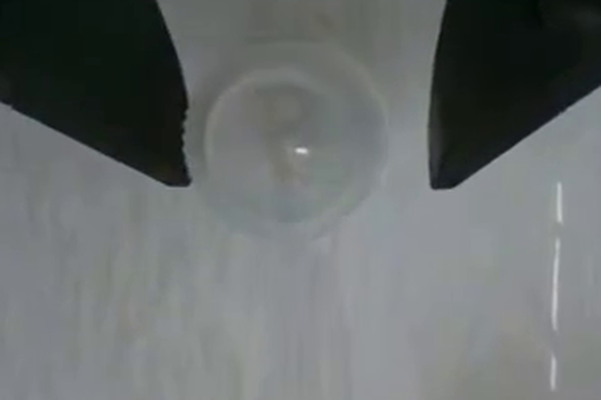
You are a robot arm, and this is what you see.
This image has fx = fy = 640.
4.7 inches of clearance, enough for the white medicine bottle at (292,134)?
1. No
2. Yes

2

